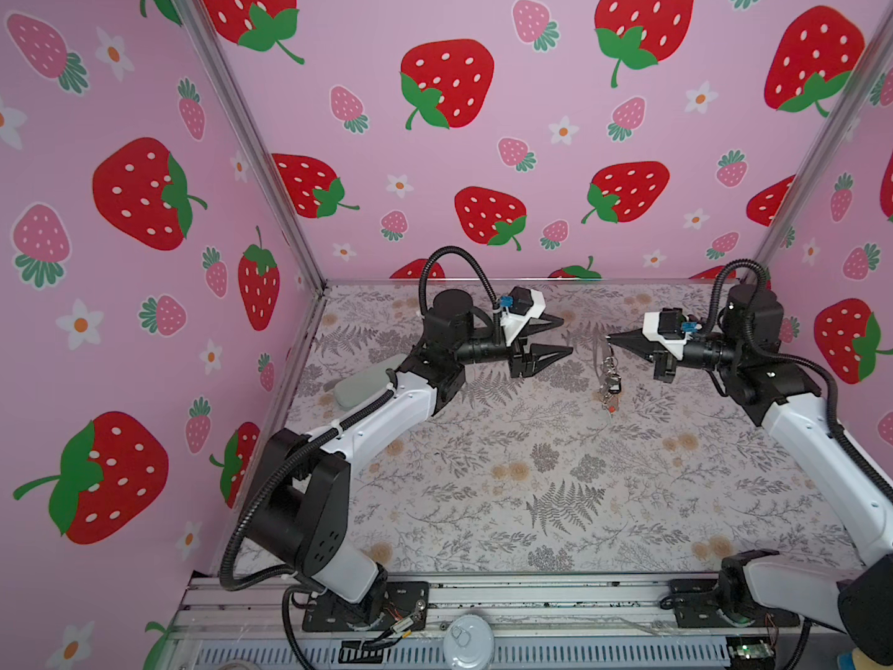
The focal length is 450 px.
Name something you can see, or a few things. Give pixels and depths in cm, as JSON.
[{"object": "white round knob", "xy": [468, 640], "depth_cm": 67.7}, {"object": "aluminium front rail", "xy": [522, 606], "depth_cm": 77.2}]
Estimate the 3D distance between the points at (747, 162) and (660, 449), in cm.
66.5
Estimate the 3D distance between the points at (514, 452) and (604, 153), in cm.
67.8
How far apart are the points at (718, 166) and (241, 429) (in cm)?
118.0
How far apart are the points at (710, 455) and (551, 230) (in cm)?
63.8
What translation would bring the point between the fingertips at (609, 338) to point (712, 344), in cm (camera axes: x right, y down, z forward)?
12.9, 0.7, -6.6
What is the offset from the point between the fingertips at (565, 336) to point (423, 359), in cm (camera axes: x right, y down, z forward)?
-21.8, 3.2, -7.7
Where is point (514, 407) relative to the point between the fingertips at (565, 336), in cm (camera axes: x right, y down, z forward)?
-8.1, 16.2, 26.1
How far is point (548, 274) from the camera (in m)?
1.271
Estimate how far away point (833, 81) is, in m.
0.877
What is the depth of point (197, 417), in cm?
79.6
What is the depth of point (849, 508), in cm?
45.6
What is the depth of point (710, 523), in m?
0.846
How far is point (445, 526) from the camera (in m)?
0.845
